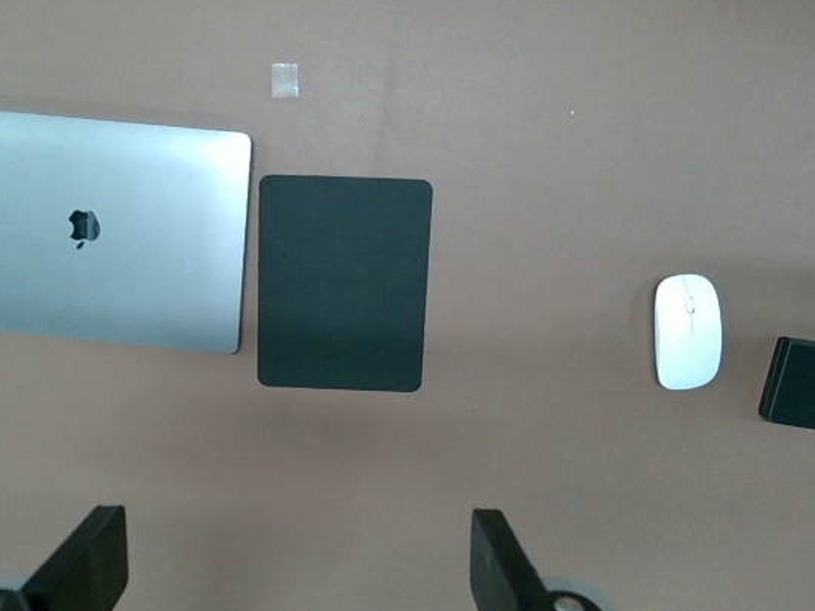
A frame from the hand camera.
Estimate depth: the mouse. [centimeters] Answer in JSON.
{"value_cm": 54.2}

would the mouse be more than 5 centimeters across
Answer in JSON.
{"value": true}

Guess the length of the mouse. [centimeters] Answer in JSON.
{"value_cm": 10.9}

